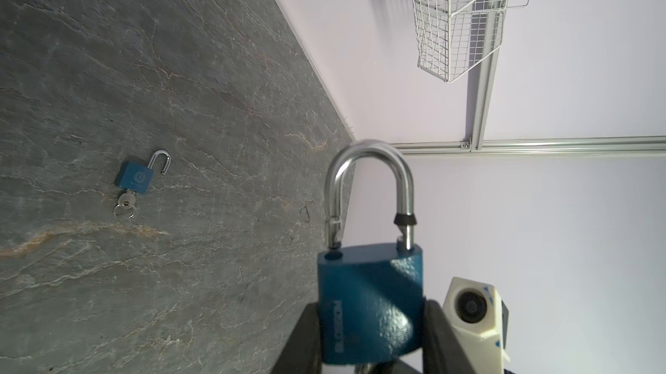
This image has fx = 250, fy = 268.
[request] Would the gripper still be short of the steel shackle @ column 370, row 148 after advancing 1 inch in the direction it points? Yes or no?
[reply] No
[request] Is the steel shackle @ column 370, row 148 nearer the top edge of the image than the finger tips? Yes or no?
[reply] Yes
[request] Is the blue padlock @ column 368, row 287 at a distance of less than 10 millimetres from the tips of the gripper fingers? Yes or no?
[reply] No
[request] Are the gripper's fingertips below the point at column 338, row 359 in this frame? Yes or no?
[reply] No
